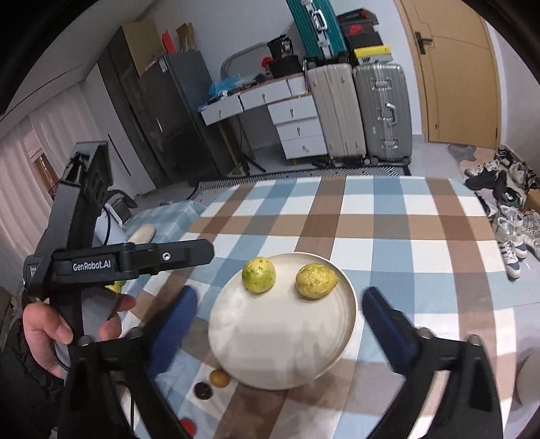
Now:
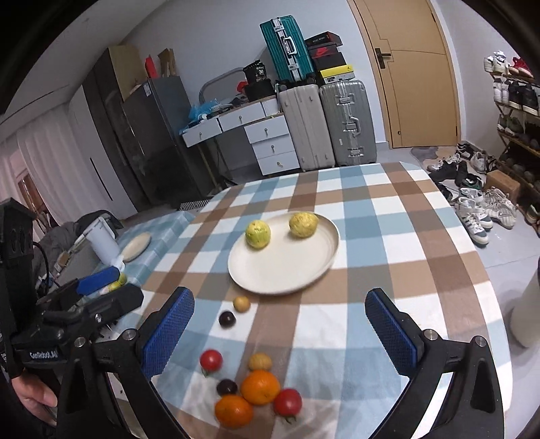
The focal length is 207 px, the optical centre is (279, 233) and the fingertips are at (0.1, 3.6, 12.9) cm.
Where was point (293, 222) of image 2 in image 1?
[301, 280]
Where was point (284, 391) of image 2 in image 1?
out of view
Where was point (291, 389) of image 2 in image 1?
out of view
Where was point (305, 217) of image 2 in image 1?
[316, 273]
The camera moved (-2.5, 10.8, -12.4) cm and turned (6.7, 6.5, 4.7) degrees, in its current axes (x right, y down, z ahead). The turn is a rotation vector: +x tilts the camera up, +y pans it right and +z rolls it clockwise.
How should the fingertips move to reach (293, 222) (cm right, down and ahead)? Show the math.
In image 1: (301, 280)
Lens distortion: small
Corrected for the turn = (301, 280) rotated by (-6.7, -6.5, -4.7) degrees = (283, 305)
Parallax in y = 305 - 222 = 83 px
Pixels from centre = 305 - 233 = 72 px
Depth = (focal length × move down - pixels from centre × move ahead) / parallax = (207 × 10.8 - 72 × (-12.4)) / 83 = (2235.6 - (-892.8)) / 83 = 3128.4 / 83 = 37.7 cm
Right of the camera = (x - centre x) × depth / focal length = (293 - 279) × 37.7 / 207 = 2.5 cm
Down from the camera = (y - centre y) × depth / focal length = (222 - 233) × 37.7 / 207 = -2.0 cm
Offset = (right, down, depth) - fingertips = (2.5, -2.0, 37.7) - (0.1, 3.6, 12.9) = (2.4, -5.6, 24.8) cm
Between the fingers? no
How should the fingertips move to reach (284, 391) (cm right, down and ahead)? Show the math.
In image 1: out of view, so can't triangulate
Estimated depth ≈ 18.0 cm
Right of the camera ≈ 0.5 cm
Down from the camera ≈ 17.5 cm
Offset = (right, down, depth) - fingertips = (0.5, 17.5, 18.0) - (0.1, 3.6, 12.9) = (0.4, 13.9, 5.1) cm
Between the fingers? no
